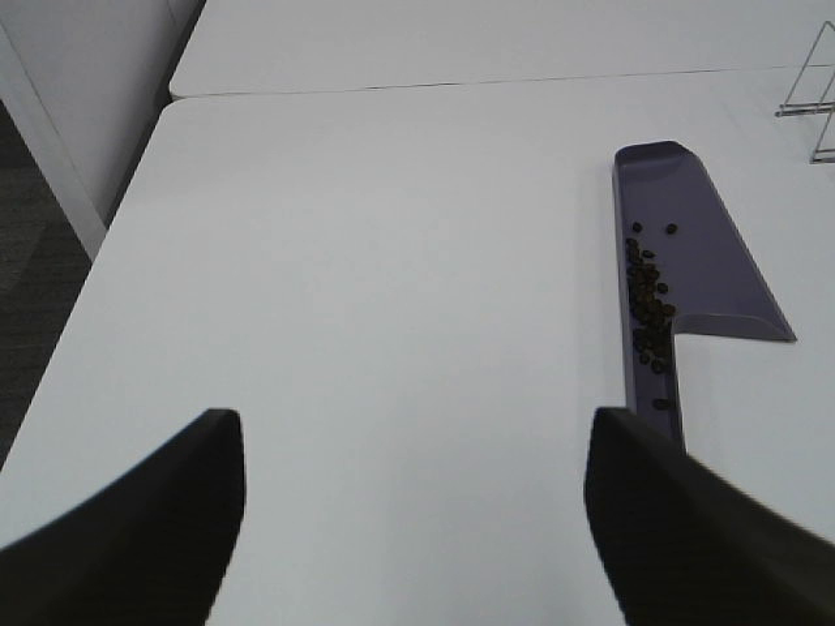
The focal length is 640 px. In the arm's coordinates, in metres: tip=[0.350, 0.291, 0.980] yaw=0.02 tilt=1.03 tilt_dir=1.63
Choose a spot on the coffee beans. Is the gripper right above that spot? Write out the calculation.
Coffee beans: pixel (646, 305)
Where the gripper would land: below the picture
Error right in the picture: about 0.160 m
Error up in the picture: about 0.229 m
Picture right, in the arm's axes = (cos(yaw), sin(yaw)) = (cos(0.02), sin(0.02)) = (1.000, 0.020)
Picture up, in the arm's axes = (-sin(yaw), cos(yaw)) = (-0.020, 1.000)
Move = error right * picture right + error up * picture up = 0.160 * (1.000, 0.020) + 0.229 * (-0.020, 1.000) = (0.155, 0.232) m
Goal = tip + move = (0.350, 0.291) + (0.155, 0.232) = (0.505, 0.523) m
Distance to move = sqrt(0.155^2 + 0.232^2) = 0.279 m
Lined up (within 0.02 m)? 0.279 >= 0.02, so no
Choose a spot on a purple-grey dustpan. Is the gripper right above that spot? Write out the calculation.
Purple-grey dustpan: pixel (697, 262)
Where the gripper would land: below the picture
Error right in the picture: about 0.209 m
Error up in the picture: about 0.273 m
Picture right, in the arm's axes = (cos(yaw), sin(yaw)) = (cos(0.02), sin(0.02)) = (1.000, 0.020)
Picture up, in the arm's axes = (-sin(yaw), cos(yaw)) = (-0.020, 1.000)
Move = error right * picture right + error up * picture up = 0.209 * (1.000, 0.020) + 0.273 * (-0.020, 1.000) = (0.204, 0.277) m
Goal = tip + move = (0.350, 0.291) + (0.204, 0.277) = (0.554, 0.568) m
Distance to move = sqrt(0.204^2 + 0.277^2) = 0.344 m
Lined up (within 0.02 m)? 0.344 >= 0.02, so no
